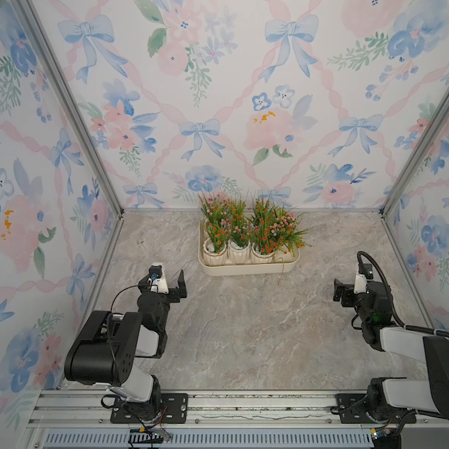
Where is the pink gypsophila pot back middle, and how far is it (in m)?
(240, 242), 1.017 m
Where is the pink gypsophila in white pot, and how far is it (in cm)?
(214, 209), 100.1 cm
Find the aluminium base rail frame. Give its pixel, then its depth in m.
(309, 417), 0.749 m
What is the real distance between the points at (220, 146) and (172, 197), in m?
0.333
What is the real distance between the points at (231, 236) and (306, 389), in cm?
53.1
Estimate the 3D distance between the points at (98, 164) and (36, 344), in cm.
64.2
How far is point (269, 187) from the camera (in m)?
1.183
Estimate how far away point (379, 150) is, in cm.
104.7
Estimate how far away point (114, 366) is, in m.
0.450
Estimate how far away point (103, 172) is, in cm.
109.2
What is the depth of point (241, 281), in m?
1.013
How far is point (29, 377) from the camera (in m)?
0.736
